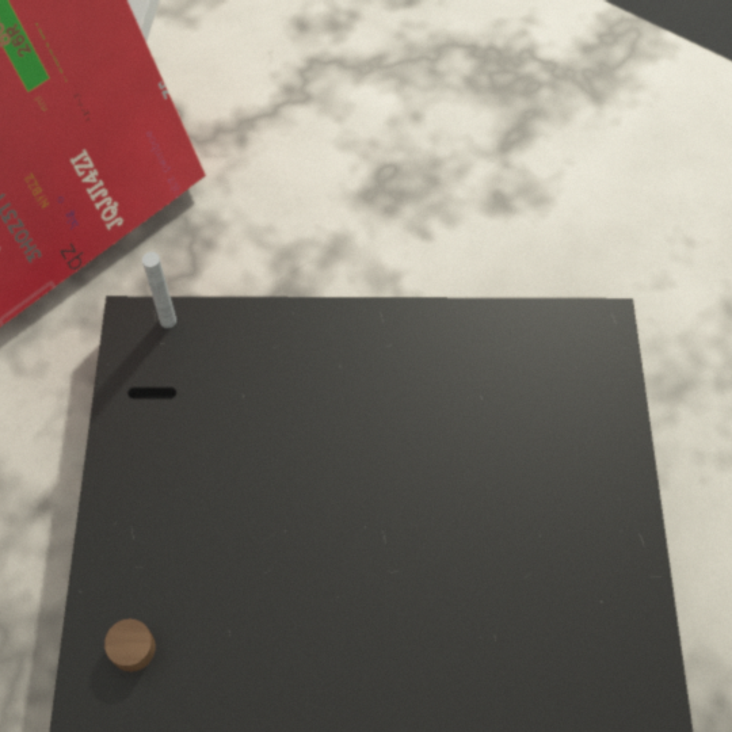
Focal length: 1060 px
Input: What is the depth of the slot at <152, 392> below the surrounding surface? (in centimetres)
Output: around 0.6 cm
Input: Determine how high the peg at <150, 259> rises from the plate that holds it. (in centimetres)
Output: around 3.6 cm
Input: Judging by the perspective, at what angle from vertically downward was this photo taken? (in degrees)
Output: around 28 degrees
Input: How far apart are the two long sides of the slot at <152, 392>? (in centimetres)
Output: around 0.4 cm
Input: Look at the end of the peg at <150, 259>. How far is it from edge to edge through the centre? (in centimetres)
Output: around 0.5 cm
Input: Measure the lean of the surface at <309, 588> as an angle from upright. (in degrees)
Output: around 90 degrees
